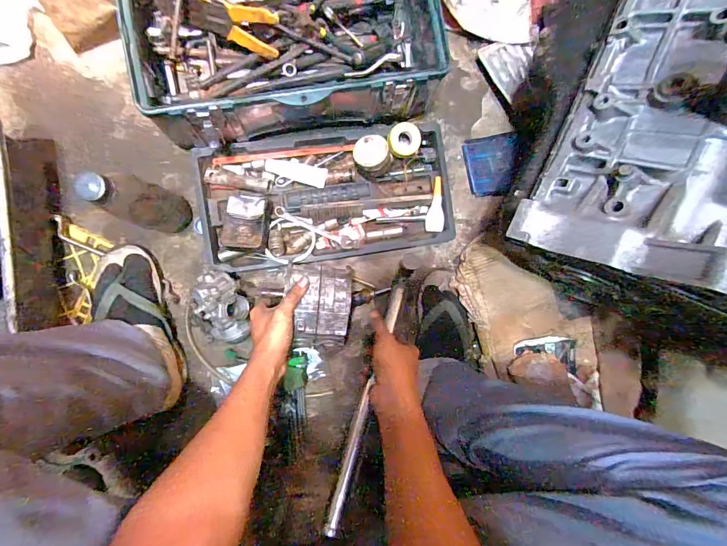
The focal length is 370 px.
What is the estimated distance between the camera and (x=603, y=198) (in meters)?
0.423

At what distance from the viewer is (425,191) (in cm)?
64.7

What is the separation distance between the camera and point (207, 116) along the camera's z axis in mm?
501

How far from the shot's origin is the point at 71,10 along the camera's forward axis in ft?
1.779

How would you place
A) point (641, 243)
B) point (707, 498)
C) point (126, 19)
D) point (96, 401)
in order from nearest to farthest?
point (707, 498), point (641, 243), point (96, 401), point (126, 19)

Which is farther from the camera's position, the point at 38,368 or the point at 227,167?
the point at 227,167

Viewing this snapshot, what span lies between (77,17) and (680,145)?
83.0 centimetres

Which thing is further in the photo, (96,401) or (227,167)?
(227,167)

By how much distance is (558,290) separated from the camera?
687 millimetres

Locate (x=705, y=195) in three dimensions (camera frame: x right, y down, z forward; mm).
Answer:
(360, -81, 387)

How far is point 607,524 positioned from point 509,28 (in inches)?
30.01

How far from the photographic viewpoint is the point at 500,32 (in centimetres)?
68.1

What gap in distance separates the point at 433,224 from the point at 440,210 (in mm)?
28

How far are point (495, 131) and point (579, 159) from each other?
27.7 cm

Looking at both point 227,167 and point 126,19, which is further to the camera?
point 227,167

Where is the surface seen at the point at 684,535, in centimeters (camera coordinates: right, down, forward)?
(23.7, 19.4, 27.2)

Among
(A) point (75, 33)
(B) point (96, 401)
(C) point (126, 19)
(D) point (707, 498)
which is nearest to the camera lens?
(D) point (707, 498)

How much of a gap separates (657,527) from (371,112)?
60.6 cm

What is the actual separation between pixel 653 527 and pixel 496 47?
0.733 m

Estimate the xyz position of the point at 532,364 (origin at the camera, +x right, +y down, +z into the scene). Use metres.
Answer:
(0.297, 0.159, 0.642)

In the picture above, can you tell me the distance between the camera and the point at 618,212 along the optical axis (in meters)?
0.404

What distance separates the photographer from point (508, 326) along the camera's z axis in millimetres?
672

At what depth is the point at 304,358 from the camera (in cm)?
64.2
